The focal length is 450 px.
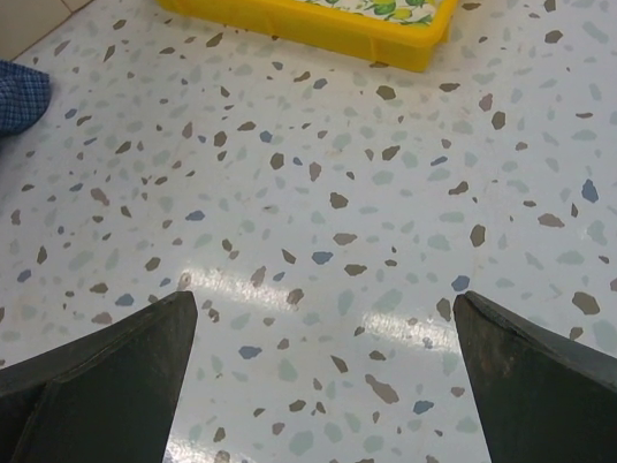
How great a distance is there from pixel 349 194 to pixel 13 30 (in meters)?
0.474

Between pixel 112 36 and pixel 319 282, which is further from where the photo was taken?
pixel 112 36

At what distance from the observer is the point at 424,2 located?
1.482 ft

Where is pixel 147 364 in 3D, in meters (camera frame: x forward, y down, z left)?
(0.113, 0.033, 0.040)

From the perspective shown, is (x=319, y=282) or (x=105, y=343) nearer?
(x=105, y=343)

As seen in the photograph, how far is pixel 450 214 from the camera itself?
39.5 centimetres

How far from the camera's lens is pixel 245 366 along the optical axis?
1.248 ft

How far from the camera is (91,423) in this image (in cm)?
8.7

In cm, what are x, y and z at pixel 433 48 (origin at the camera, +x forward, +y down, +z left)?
(46.7, -18.8, -12.9)

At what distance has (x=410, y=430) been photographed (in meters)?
0.335

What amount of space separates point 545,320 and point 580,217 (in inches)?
3.79

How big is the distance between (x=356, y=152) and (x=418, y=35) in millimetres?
116

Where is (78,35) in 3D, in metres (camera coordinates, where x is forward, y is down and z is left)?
(0.588, -0.248, 0.290)

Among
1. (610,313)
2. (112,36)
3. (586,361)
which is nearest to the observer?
(586,361)

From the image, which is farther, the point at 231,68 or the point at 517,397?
the point at 231,68

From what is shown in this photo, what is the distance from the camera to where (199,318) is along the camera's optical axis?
1.333 feet

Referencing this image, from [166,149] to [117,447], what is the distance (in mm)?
427

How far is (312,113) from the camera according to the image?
18.39 inches

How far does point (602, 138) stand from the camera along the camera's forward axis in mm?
392

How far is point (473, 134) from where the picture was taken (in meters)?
0.421

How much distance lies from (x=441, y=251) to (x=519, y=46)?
0.765 ft

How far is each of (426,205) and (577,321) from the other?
6.03 inches

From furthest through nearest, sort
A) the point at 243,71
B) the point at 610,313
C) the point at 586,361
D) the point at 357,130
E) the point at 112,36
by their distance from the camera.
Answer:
1. the point at 112,36
2. the point at 243,71
3. the point at 357,130
4. the point at 610,313
5. the point at 586,361
